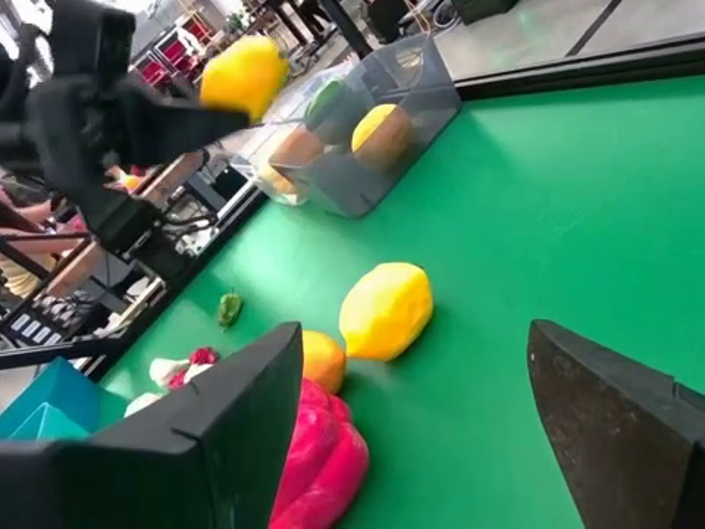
From the lens, the lemon located at [385, 307] is about 31 centimetres away.
As the crow flies, the point at [522, 500] to the lemon located at [385, 307] is 14 centimetres.
The point at [100, 172] has a depth from the camera of 30 centimetres.
The point at [548, 182] appears at a camera distance of 34 centimetres.
